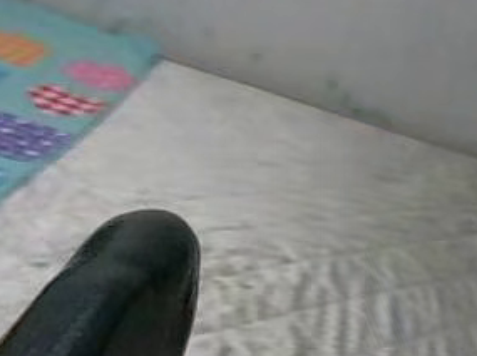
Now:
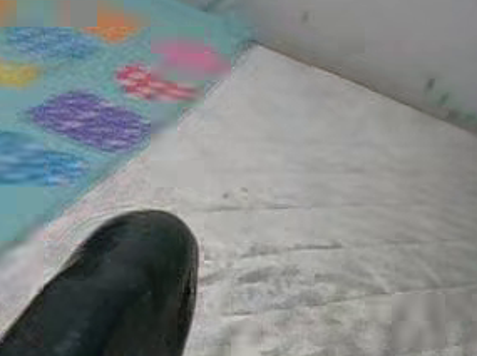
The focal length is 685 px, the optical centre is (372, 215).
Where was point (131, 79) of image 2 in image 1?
[43, 97]
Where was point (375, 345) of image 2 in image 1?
[284, 302]
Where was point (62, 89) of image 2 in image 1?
out of view
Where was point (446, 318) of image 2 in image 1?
[348, 278]
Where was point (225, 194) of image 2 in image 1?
[140, 190]
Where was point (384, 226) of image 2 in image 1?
[290, 208]
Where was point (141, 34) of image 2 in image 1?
[50, 57]
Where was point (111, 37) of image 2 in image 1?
[20, 61]
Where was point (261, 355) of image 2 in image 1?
hidden
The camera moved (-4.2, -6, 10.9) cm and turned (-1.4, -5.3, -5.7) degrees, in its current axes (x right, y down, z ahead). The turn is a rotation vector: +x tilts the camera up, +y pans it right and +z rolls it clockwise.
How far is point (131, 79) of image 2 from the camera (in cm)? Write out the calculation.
Same point in image 1: (43, 97)
Lens distortion: small
Corrected for the turn = (43, 97) rotated by (1.4, 5.3, 5.7) degrees = (130, 56)
Disparity in y = 56 - 79 = -23 px
Pixels from centre = 56 - 215 = -159 px
Depth = (focal length * move down - pixels from centre * move ahead) / disparity = (685 * (-6) - (-159) * 10.9) / (-23) = (-4110 - (-1733.1)) / (-23) = -2376.9 / (-23) = 103.3 cm
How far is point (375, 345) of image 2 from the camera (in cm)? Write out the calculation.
Same point in image 1: (284, 302)
Lens distortion: small
Corrected for the turn = (284, 302) rotated by (1.4, 5.3, 5.7) degrees = (341, 278)
Disparity in y = 278 - 345 = -67 px
Pixels from centre = 278 - 215 = 63 px
Depth = (focal length * move down - pixels from centre * move ahead) / disparity = (685 * (-6) - 63 * 10.9) / (-67) = (-4110 - 686.7) / (-67) = -4796.7 / (-67) = 71.6 cm
